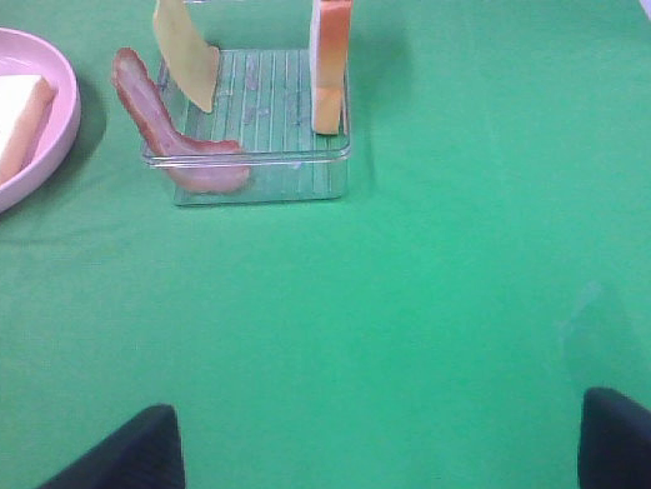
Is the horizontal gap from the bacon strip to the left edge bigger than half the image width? No
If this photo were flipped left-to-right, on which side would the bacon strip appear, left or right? Right
